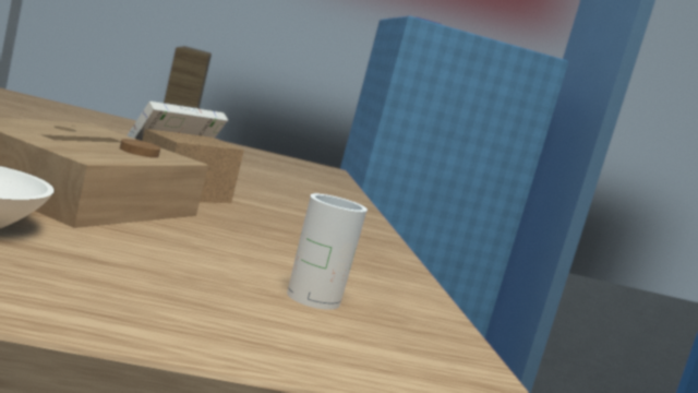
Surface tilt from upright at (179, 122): 31 degrees
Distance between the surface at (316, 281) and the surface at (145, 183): 6.8 inches
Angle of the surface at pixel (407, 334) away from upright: 90 degrees
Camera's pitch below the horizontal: 9 degrees
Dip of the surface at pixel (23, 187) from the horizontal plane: 55 degrees
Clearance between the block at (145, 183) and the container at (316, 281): 5.7 inches
